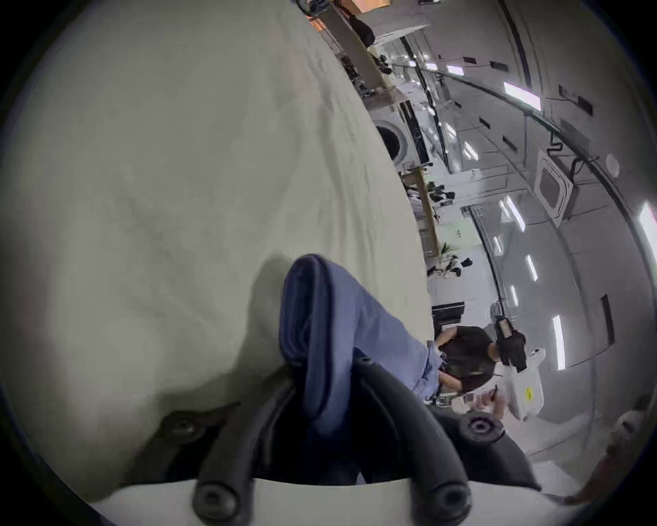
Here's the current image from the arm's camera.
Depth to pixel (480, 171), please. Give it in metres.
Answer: About 5.059 metres.
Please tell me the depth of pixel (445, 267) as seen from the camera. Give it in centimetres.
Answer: It's about 394.2 centimetres away.
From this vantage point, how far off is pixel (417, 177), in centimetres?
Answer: Estimated at 155.3 centimetres.
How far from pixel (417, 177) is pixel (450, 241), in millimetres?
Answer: I get 4137 millimetres.
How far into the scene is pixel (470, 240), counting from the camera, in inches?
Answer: It's about 174.7 inches away.
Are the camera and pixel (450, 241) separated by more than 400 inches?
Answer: no
